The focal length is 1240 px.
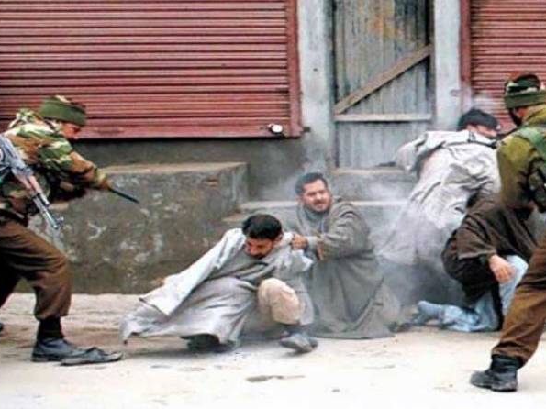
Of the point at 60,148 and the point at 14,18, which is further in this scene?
the point at 14,18

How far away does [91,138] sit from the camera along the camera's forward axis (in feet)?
31.6

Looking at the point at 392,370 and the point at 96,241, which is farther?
the point at 96,241

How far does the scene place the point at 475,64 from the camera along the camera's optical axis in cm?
951

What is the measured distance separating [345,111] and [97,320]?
2.78m

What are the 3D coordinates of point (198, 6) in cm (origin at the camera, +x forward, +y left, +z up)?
(952, 57, 151)

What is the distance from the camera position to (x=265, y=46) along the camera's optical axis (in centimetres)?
954

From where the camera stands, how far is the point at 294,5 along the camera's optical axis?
951cm

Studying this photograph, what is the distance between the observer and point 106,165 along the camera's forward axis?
9667 mm

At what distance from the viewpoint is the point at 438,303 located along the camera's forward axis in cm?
835

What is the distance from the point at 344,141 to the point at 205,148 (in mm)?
1126

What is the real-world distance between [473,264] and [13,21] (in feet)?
13.8

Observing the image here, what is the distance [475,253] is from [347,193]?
222cm

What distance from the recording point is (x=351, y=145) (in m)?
9.89

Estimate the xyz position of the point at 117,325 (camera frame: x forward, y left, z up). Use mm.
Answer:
(8174, 1020, -789)

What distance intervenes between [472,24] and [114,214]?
3082mm

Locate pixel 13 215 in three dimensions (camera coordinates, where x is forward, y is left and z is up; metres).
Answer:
(7.05, 1.46, -0.06)

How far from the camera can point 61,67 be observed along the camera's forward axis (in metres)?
9.63

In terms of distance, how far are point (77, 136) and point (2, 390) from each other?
130 inches

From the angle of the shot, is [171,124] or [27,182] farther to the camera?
[171,124]

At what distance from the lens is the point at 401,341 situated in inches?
298
